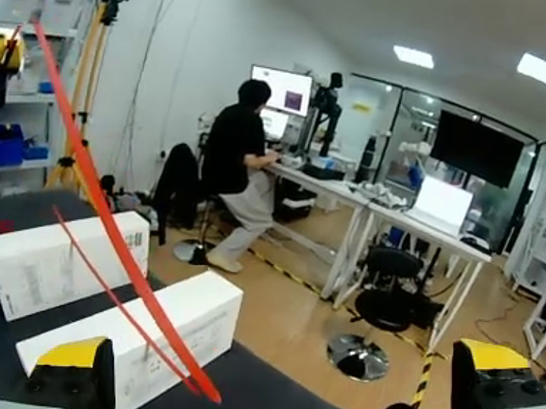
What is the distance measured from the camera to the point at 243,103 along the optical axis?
1965 mm

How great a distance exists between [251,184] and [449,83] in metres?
4.491

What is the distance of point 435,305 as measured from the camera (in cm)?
210.1

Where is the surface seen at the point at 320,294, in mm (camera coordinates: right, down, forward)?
(332, 636, 2050)

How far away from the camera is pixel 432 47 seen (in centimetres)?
322.0

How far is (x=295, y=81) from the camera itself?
2336 mm

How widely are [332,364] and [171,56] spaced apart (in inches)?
112.19

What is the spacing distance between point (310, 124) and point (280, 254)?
150.1 cm

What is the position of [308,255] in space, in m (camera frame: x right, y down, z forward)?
(0.313, 0.451, 2.609)

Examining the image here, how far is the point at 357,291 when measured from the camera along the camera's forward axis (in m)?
2.210

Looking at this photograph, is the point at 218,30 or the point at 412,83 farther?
the point at 412,83

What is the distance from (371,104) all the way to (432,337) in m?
4.946

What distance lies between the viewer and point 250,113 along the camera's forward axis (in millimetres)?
1884

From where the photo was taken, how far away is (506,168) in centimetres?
151.1

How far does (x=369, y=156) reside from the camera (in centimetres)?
495.7

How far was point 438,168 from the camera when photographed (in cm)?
268.3

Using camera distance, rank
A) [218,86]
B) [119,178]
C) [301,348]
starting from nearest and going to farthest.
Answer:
[301,348] < [119,178] < [218,86]

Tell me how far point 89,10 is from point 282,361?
258.6 centimetres

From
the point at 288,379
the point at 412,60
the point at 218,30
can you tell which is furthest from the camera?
the point at 412,60

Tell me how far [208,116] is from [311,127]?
121.7 cm

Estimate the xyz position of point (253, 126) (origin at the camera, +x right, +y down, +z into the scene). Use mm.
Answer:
(-129, -499, 1870)

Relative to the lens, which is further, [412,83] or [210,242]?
[412,83]
